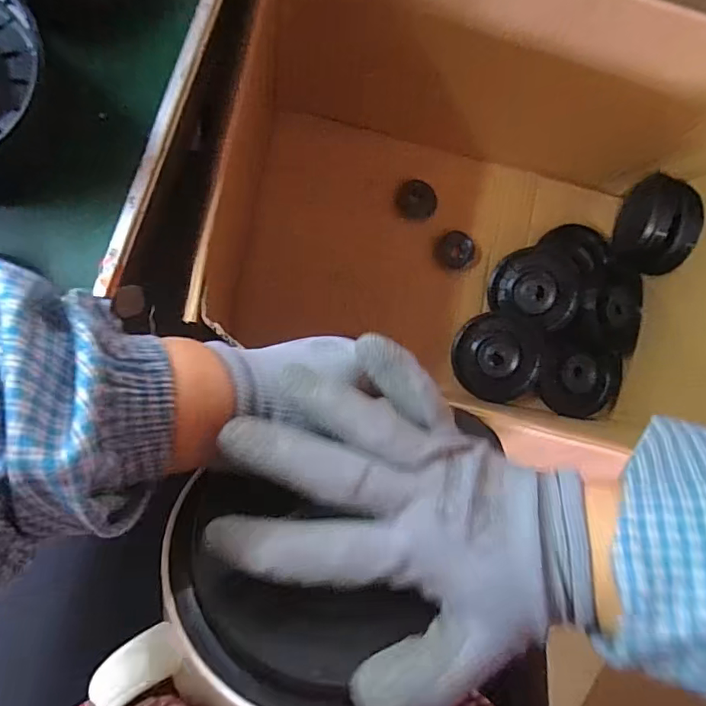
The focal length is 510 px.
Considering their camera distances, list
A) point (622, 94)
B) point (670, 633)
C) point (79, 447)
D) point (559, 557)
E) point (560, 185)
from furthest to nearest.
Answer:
1. point (560, 185)
2. point (622, 94)
3. point (559, 557)
4. point (670, 633)
5. point (79, 447)

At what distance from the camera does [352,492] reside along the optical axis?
0.659 ft

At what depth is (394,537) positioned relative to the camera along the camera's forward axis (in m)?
0.200

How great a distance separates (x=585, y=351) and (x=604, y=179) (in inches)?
11.57

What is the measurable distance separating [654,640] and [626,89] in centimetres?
81.4

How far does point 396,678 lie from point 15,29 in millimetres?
438

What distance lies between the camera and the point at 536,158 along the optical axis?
2.900 feet

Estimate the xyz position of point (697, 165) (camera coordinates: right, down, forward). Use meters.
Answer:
(0.502, -0.272, 0.736)

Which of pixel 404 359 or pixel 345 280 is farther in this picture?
pixel 345 280

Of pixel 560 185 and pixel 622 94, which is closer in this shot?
pixel 622 94

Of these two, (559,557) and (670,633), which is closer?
(670,633)

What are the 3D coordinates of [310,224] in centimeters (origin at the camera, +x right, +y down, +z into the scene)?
(-6.8, -20.7, 81.3)

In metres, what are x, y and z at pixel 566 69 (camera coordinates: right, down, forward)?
(0.332, -0.440, 0.785)

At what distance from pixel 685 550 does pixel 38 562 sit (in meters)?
0.335

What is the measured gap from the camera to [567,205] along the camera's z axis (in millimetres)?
864

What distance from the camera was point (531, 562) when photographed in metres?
0.203

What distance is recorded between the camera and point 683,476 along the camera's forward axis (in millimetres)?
214

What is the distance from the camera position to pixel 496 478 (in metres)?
0.228

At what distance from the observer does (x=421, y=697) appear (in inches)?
7.24

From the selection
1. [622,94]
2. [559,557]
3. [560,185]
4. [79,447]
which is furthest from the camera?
[560,185]

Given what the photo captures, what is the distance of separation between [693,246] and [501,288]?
281 millimetres

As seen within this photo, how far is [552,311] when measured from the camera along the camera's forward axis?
81.0 cm

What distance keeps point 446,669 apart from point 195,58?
45.0 cm
